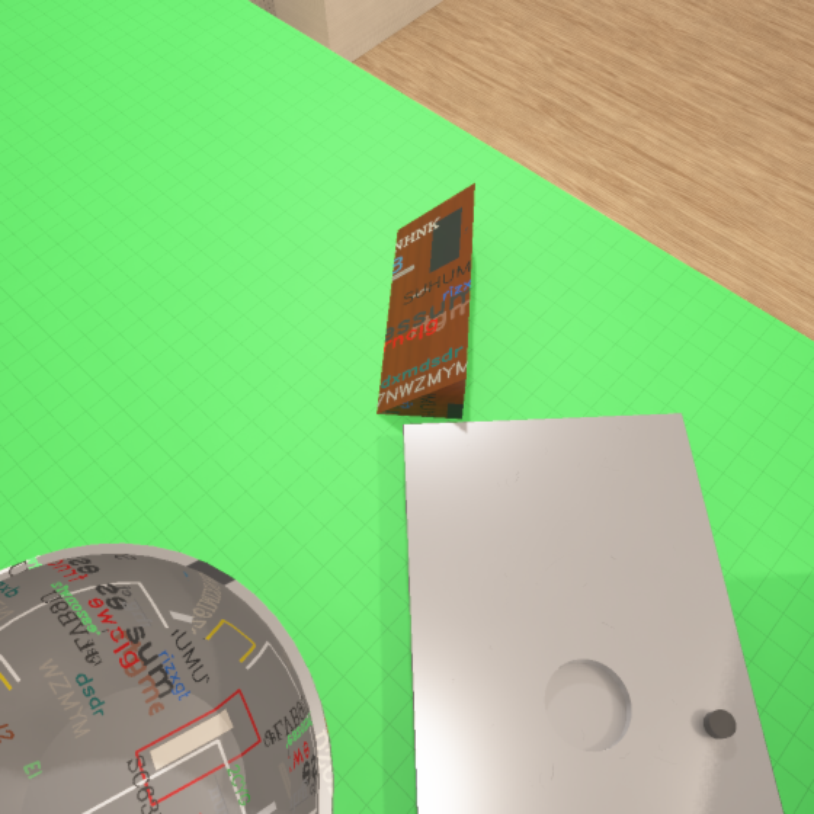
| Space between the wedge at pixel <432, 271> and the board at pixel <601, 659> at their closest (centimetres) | 1 |
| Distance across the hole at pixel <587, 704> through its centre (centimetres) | 3 |
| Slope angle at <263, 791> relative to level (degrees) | 39 |
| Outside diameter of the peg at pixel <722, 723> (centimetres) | 1 |
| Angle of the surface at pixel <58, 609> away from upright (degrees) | 27 |
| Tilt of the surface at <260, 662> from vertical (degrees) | 34 |
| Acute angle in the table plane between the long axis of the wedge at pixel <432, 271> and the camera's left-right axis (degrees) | 85 |
